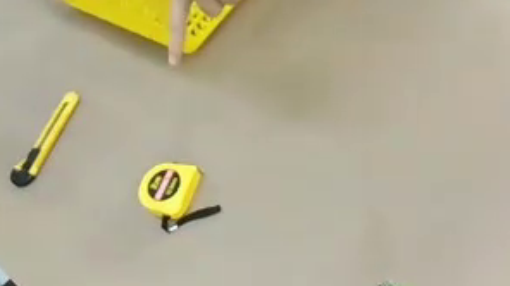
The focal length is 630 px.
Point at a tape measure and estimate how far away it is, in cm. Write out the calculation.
Position in the image: (167, 190)
Opposite edges: (158, 164), (190, 222)
Span in pixels = sqrt((190 - 158)^2 + (222 - 164)^2) = 66 px
Physical span: about 7.2 cm
Depth = focal length * physical span / span in pixels = 630 * 7.2 / 66 = 68.7 cm
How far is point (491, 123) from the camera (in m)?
0.588
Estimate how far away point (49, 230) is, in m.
0.713
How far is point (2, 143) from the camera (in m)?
0.828
